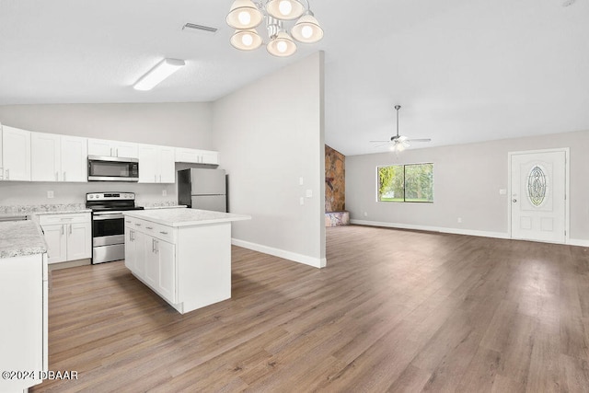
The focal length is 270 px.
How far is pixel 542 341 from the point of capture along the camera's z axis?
2.13 meters

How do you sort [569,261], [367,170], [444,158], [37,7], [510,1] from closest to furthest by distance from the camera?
[37,7]
[510,1]
[569,261]
[444,158]
[367,170]

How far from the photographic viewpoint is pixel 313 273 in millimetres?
3869

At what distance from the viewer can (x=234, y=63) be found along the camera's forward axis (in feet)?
14.1

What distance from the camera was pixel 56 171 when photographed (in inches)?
170

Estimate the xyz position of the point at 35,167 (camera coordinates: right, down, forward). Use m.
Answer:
(-3.93, -0.45, 4.11)

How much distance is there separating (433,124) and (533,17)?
3.39 meters

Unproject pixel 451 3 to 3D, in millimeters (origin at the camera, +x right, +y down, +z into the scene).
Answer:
(1868, -2301, 3230)

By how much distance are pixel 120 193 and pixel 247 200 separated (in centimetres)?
236

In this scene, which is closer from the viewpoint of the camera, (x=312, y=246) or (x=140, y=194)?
(x=312, y=246)

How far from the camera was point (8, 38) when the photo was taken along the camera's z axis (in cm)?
257

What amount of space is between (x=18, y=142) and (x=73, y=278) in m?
2.11

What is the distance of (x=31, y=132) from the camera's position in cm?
407

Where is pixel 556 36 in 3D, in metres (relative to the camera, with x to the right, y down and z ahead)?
(3.57, -2.18, 3.70)

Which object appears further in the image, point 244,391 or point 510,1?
point 510,1

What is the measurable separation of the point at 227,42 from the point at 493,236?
7.64 m

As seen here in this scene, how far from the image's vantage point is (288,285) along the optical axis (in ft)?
11.1

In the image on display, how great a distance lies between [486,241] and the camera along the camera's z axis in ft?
21.2

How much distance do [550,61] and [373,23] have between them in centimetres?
301

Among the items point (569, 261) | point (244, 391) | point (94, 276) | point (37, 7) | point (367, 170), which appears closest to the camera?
point (244, 391)

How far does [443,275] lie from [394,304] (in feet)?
4.65

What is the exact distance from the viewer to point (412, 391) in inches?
63.3
